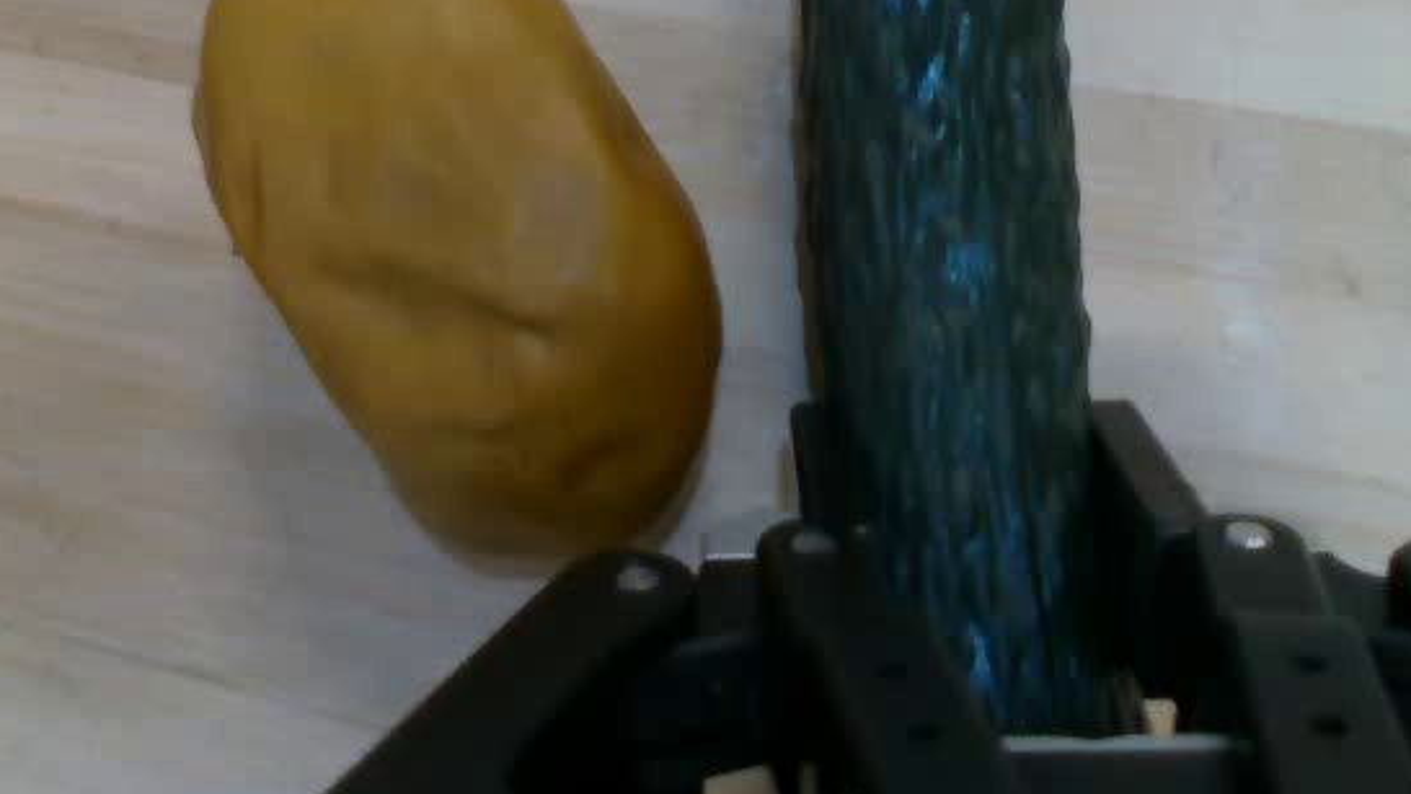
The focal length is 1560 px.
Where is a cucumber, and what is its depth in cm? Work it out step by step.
Position in the image: (941, 241)
Opposite edges: (803, 184), (1073, 160)
Apparent size = √((1073 - 803)² + (184 - 160)²) = 271 px
Physical size ≈ 3.0 cm
Distance = focal length · physical size / apparent size = 1560 · 3.0 / 271 = 17.3 cm
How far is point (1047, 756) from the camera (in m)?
0.109
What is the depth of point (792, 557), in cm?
13.0
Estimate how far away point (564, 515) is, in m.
0.194
